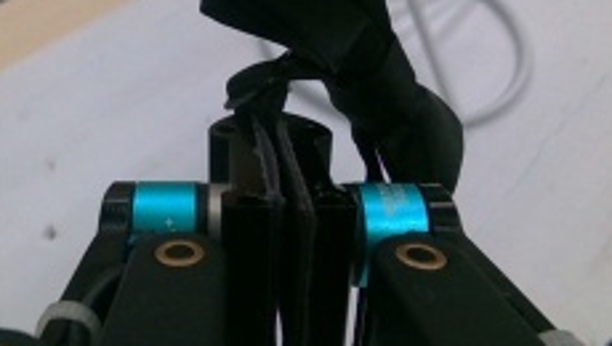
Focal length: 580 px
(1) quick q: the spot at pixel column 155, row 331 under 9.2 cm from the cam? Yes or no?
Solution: Yes.
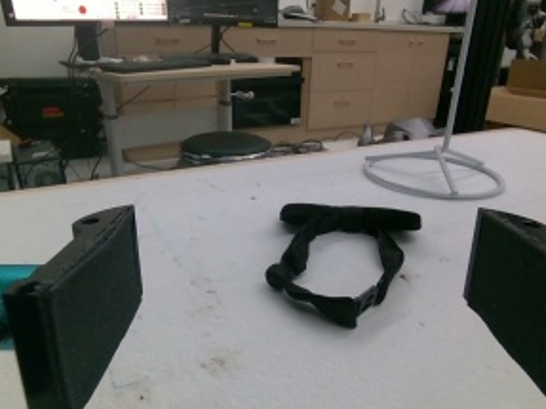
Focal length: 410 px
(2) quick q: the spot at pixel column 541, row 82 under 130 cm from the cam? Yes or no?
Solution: No.
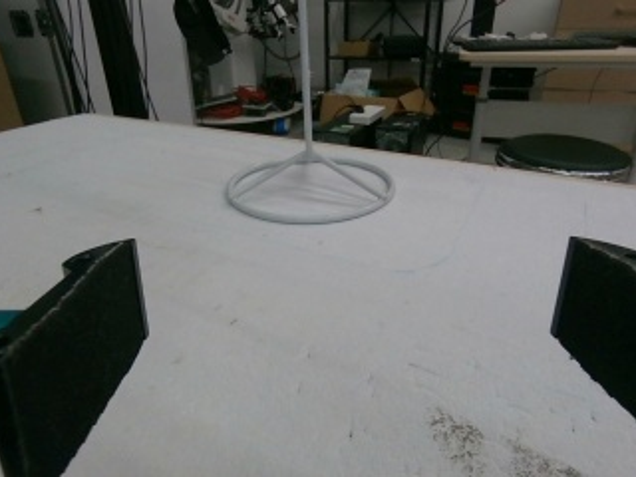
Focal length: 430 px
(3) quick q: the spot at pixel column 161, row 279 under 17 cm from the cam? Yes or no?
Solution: No.
